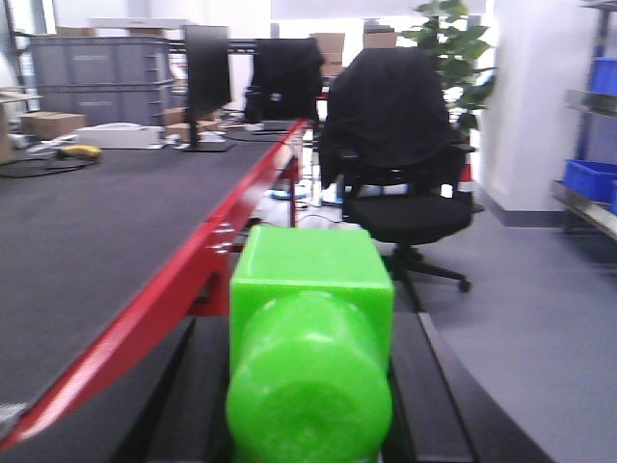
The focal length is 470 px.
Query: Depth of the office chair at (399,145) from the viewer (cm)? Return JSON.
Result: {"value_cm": 223}
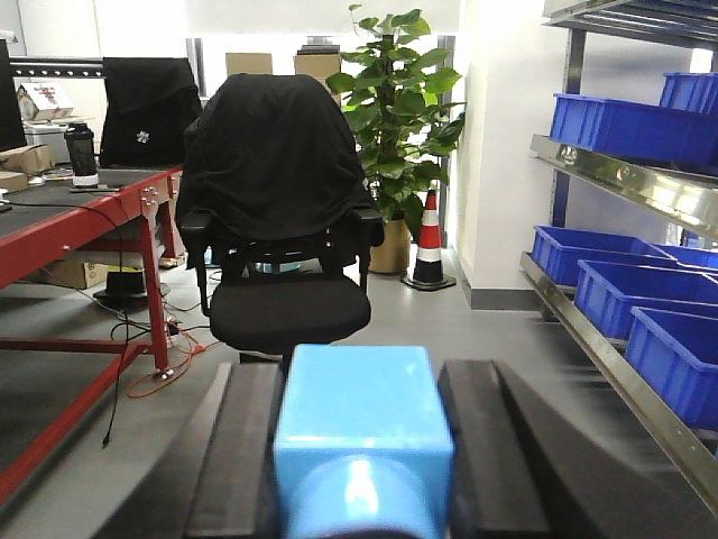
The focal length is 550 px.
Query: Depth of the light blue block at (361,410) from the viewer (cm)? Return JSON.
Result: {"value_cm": 9}
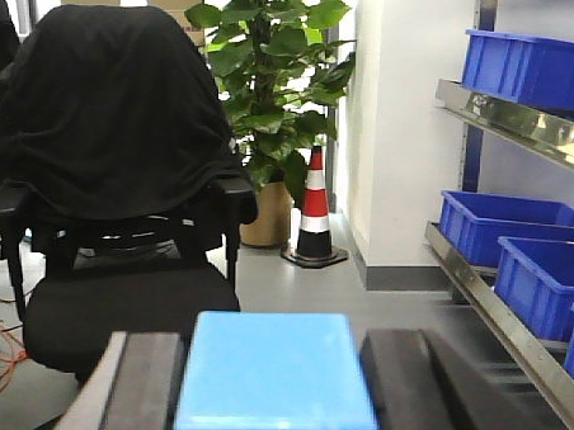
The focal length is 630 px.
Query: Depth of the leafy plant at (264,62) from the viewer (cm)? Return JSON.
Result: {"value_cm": 271}
